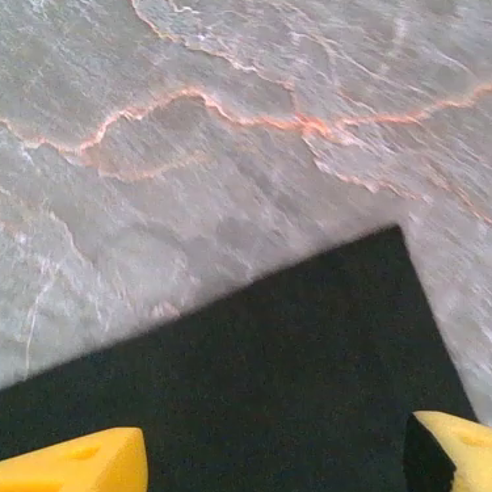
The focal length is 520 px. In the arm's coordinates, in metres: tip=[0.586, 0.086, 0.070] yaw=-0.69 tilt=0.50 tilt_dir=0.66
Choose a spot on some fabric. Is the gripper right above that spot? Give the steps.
Fabric: at (272, 399)
Going straight down, the gripper lands at: (255, 379)
Error right in the picture ~ 0.004 m
Error up in the picture ~ -0.006 m
Picture right, in the arm's axes = (cos(yaw), sin(yaw)) = (cos(-0.69), sin(-0.69)) = (0.771, -0.637)
Picture up, in the arm's axes = (-sin(yaw), cos(yaw)) = (0.637, 0.771)
Move = error right * picture right + error up * picture up = 0.004 * (0.771, -0.637) + (-0.006) * (0.637, 0.771) = (-0.001, -0.007) m
New position = tip + move = (0.586, 0.086) + (-0.001, -0.007) = (0.585, 0.079) m
Length of the move = sqrt((-0.001)**2 + (-0.007)**2) = 0.007 m
Lined up (within 0.02 m)? 0.007 < 0.02, so yes
